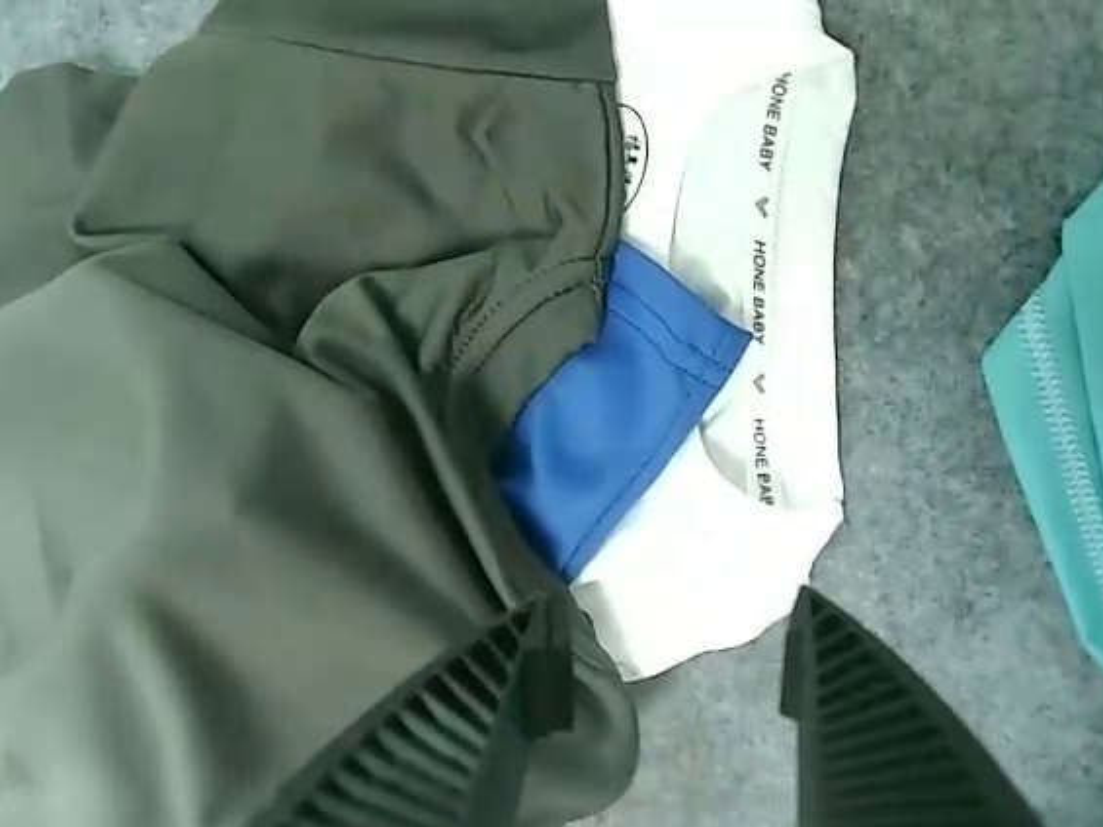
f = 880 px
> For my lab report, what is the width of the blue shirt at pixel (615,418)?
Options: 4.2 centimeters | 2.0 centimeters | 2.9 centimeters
4.2 centimeters
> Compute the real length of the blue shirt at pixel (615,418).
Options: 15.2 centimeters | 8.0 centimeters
8.0 centimeters
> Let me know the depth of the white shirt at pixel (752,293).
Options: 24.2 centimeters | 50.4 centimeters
24.2 centimeters
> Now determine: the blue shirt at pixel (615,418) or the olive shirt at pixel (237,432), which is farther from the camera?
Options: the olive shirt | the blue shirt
the blue shirt
